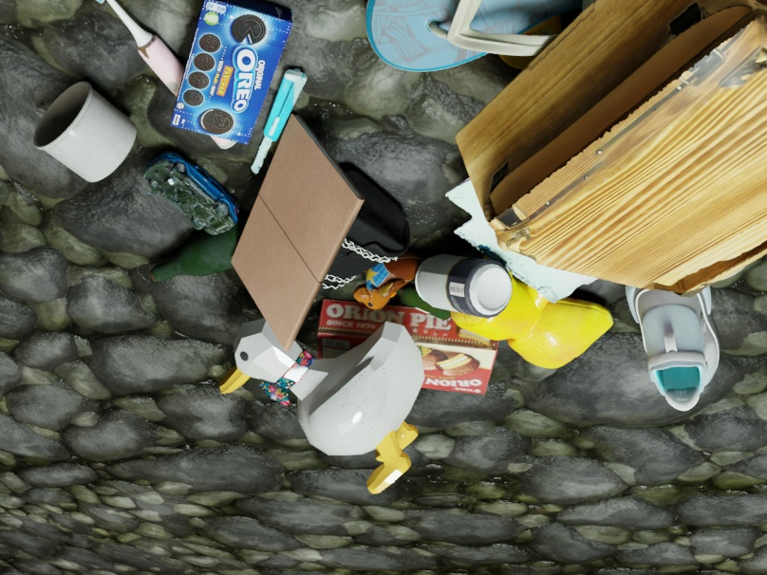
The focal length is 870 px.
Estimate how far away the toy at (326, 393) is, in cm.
110.1
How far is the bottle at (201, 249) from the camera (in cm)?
107.6
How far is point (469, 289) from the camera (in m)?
0.966
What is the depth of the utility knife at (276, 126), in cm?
90.9
